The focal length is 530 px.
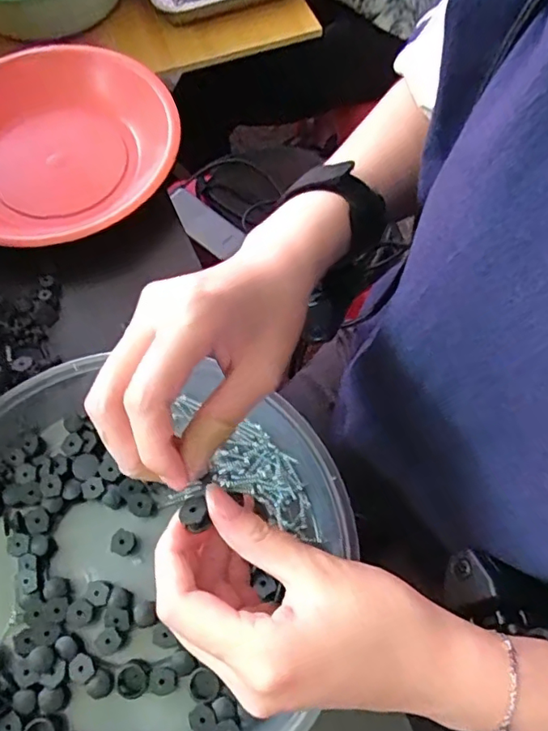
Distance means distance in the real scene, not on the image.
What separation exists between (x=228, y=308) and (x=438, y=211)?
0.102 metres

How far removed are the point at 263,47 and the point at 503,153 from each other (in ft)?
2.631

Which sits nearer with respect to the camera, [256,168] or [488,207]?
[488,207]

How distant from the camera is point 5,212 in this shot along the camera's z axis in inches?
15.74

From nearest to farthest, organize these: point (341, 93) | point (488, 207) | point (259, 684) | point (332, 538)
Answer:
point (259, 684)
point (488, 207)
point (332, 538)
point (341, 93)

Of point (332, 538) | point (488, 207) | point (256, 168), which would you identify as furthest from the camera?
point (256, 168)

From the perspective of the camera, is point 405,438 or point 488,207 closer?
point 488,207

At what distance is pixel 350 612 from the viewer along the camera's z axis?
0.661 feet

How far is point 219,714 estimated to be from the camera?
0.251 metres

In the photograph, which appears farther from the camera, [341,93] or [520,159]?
[341,93]

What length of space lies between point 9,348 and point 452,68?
308mm

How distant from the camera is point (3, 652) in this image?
0.894 feet

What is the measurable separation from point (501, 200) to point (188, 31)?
80.1 centimetres

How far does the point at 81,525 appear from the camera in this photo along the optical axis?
0.309 metres

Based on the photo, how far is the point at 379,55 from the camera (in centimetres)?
106.0

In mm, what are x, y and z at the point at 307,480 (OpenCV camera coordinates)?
(20, 70, 314)

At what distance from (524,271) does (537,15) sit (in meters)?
0.095

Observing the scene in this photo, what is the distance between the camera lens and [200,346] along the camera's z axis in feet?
0.676

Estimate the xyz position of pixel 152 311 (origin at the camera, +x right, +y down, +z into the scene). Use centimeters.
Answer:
(-5.0, -2.1, 21.6)

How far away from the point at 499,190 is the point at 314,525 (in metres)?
0.198

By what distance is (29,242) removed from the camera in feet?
1.201

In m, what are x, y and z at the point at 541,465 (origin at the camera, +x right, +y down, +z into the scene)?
(0.105, 0.041, 0.210)

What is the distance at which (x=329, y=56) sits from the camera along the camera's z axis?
3.384 ft
